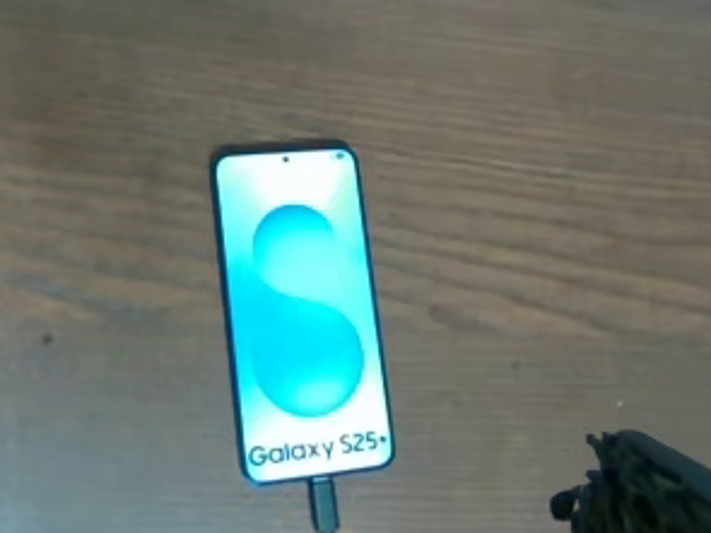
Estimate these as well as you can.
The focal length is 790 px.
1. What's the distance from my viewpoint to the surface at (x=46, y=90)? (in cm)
Approx. 35.4 cm.
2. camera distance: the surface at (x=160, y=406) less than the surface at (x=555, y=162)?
Yes.
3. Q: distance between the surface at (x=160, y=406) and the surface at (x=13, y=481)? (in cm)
Approx. 7.3 cm.
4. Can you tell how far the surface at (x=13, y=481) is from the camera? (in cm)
Approx. 33.3 cm.
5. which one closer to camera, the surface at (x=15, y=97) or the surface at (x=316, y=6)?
The surface at (x=15, y=97).
